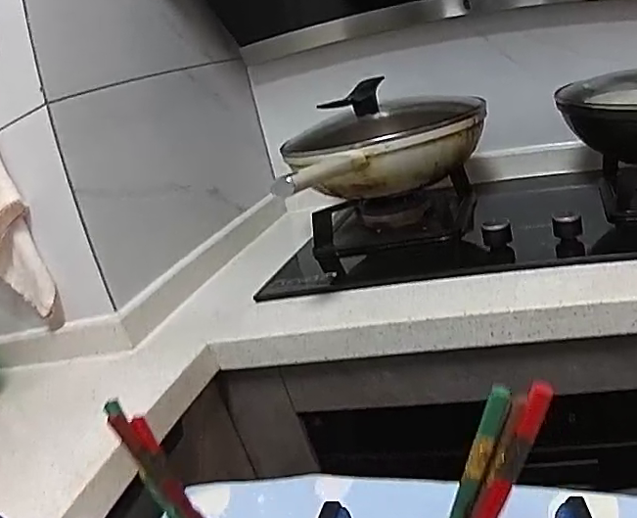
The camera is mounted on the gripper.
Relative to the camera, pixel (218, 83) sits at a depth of 112.8 cm.
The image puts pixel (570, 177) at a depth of 99.9 cm.
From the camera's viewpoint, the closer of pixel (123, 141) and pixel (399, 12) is pixel (123, 141).
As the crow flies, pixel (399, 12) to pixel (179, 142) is 44.2 cm.
